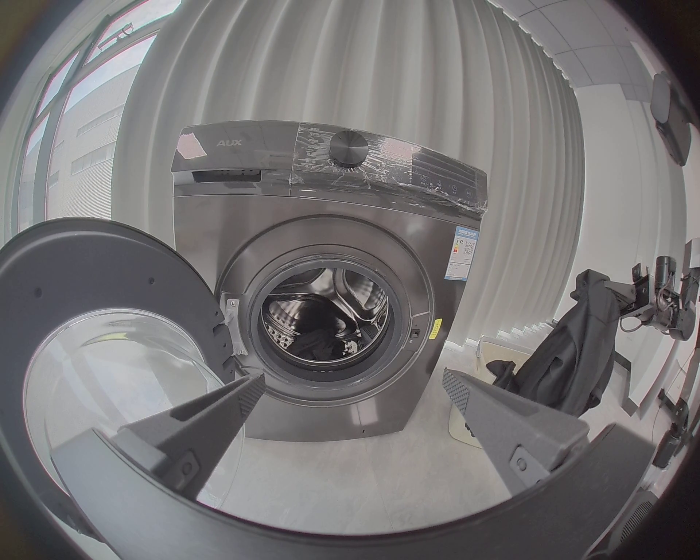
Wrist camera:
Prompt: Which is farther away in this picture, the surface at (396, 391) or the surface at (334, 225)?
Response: The surface at (396, 391)

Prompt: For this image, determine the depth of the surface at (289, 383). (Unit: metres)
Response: About 0.406 m

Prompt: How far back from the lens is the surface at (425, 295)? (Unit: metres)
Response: About 0.376 m

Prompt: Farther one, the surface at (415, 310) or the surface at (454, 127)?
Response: The surface at (454, 127)

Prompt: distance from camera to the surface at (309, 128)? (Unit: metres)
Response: About 0.240 m

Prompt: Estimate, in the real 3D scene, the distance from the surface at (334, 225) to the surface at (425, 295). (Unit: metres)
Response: About 0.231 m

